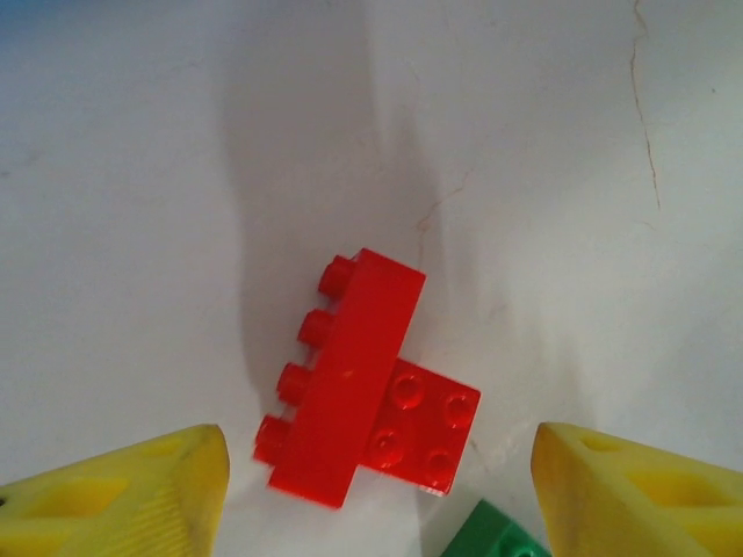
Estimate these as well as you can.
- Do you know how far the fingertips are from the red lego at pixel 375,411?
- 0.021 m
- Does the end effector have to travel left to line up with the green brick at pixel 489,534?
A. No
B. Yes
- A. No
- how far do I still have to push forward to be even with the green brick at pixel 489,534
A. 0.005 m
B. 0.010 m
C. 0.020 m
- C. 0.020 m
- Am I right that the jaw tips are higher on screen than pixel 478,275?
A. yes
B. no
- B. no
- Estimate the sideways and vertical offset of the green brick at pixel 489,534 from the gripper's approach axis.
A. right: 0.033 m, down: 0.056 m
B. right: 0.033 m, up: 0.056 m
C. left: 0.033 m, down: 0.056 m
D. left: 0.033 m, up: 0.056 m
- A. right: 0.033 m, down: 0.056 m
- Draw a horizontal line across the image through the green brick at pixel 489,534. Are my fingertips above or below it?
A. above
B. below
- A. above
